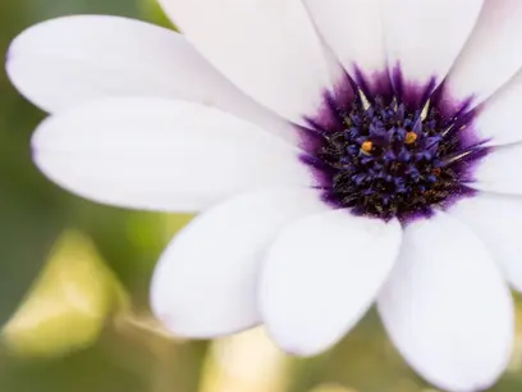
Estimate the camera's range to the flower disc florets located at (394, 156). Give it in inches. ~5.5 inches.
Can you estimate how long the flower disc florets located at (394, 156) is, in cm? ~1.5 centimetres.
